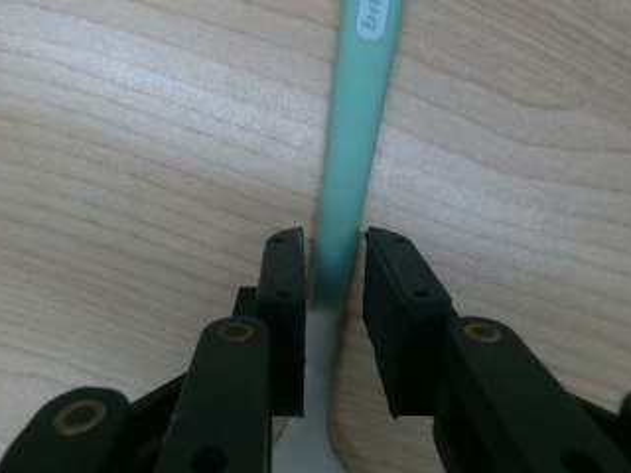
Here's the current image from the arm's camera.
Let me know whether pixel (46, 300) is farther from the camera than 15 centimeters.
[A] Yes [B] No
[B] No
Between pixel (340, 298) and the slim green handle at (357, 148), what's the distance?
[A] 3.8 centimeters [B] 2.1 centimeters
[A] 3.8 centimeters
how far away is the slim green handle at (357, 148) from the camera in this shot
[A] 2.9 centimeters [B] 5.5 centimeters [C] 10.7 centimeters [D] 20.7 centimeters
[C] 10.7 centimeters
Give the 3D distance separating pixel (137, 22) and pixel (383, 26).
[A] 6.2 centimeters [B] 19.4 centimeters [C] 11.0 centimeters
[A] 6.2 centimeters
Estimate the distance from the camera to pixel (490, 97).
[A] 22.6 centimeters [B] 11.3 centimeters [C] 45.1 centimeters
[B] 11.3 centimeters
So is pixel (387, 50) further from the camera than 6 centimeters, would you say?
[A] No [B] Yes
[B] Yes
How far is pixel (490, 97) to pixel (34, 229)?
[A] 6.1 centimeters [B] 12.4 centimeters
[B] 12.4 centimeters
